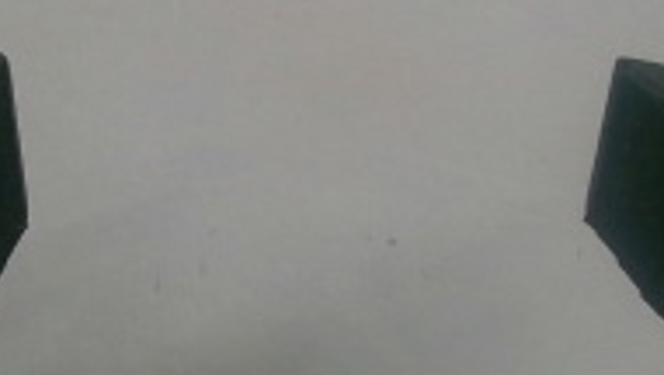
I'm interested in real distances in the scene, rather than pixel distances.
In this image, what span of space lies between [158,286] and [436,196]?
2.67 inches

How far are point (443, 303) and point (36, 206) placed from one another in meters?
0.089

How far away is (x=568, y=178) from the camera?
190 mm

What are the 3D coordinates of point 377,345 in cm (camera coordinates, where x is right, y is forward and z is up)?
(0.8, 15.2, -3.1)

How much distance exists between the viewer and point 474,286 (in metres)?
0.165

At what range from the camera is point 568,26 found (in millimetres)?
232

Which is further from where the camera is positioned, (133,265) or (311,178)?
(311,178)

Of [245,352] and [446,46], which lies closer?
[245,352]

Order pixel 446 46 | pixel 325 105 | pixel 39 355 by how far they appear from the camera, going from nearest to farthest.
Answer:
pixel 39 355, pixel 325 105, pixel 446 46

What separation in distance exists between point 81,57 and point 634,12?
0.169 m

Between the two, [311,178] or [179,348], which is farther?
[311,178]

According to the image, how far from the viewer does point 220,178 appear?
0.567 feet

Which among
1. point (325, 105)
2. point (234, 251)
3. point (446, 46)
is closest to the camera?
point (234, 251)

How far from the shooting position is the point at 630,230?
0.100m

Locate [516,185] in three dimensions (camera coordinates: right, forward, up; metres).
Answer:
(0.044, 0.186, 0.001)

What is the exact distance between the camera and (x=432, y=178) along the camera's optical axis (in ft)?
0.601

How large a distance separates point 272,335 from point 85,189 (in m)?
0.054

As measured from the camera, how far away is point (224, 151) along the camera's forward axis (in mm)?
178

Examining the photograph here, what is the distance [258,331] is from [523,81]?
10.8 cm

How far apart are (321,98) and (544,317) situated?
0.076m

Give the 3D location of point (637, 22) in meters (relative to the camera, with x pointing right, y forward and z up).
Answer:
(0.094, 0.238, 0.051)

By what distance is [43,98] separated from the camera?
18.0 cm

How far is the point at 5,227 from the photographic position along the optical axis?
0.096 m
